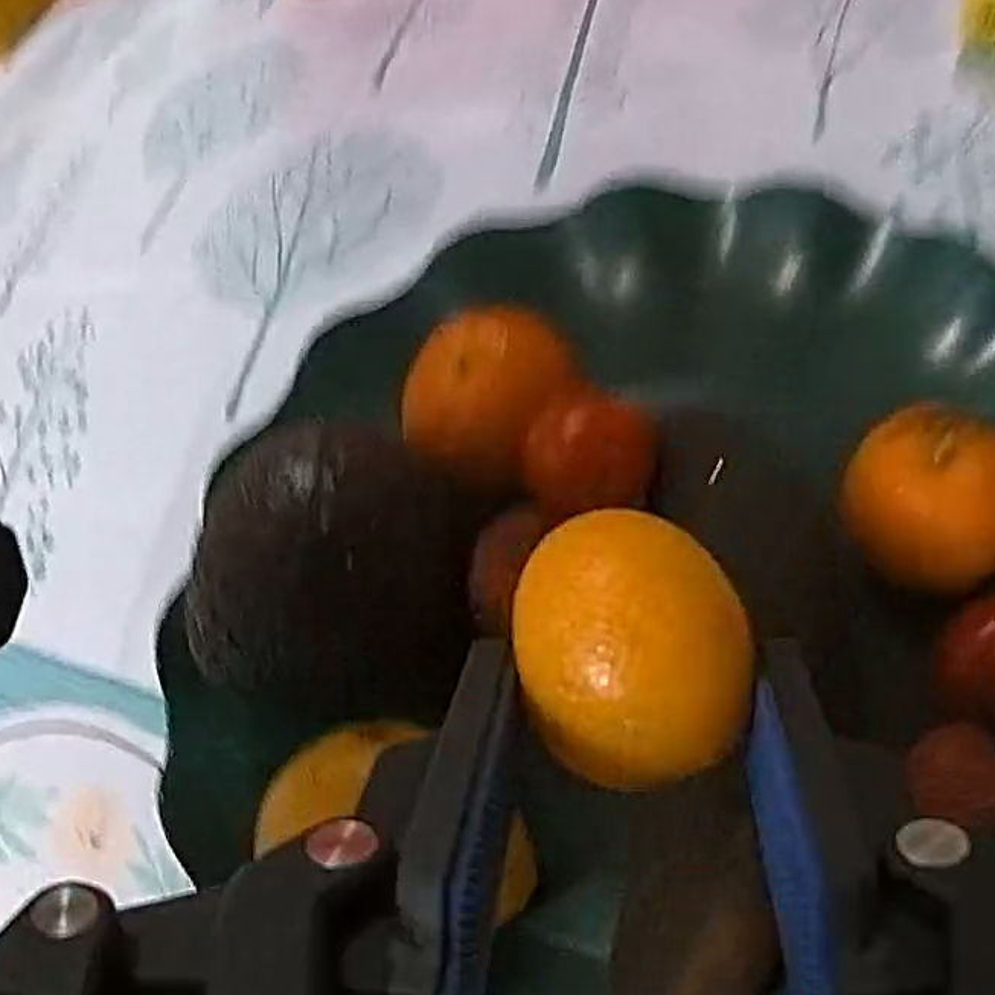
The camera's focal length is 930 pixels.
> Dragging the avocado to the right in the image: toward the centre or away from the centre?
Toward the centre
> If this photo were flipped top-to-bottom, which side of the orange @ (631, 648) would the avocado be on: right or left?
Left
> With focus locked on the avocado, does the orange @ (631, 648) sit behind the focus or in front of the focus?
In front of the focus
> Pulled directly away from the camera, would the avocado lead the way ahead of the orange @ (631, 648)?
Yes
